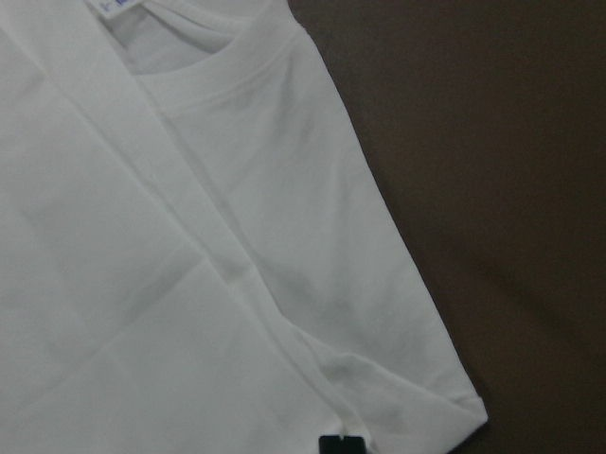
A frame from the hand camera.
1. Is it point (376, 336) or point (155, 38) that's farther from the camera? Tell me briefly.
Point (155, 38), I'd say.
2. Distance from point (155, 38) to point (376, 336), in meters? Round it. Tell me briefly.
About 0.19m.
3. Point (93, 72) and point (333, 202): which is further from the camera? Tell me briefly.
The more distant is point (93, 72).
4. What is the distance between the camera and point (310, 120), in meters? Round it. Tell me briefly.
0.20m, roughly.
5. Estimate the camera's range to point (286, 353). (Unit: meters) Round it. Tell me briefly.
About 0.18m from the camera.
6. Tell me how far into the scene point (491, 22) sits, measured from the camera. (Unit: meters) Round it. Tell me briefly.
Point (491, 22) sits about 0.20m away.
7. Could you tell me how far apart point (93, 72) and point (333, 202) really are, in meters? Round it. Tell me briefly.
0.15m or so.
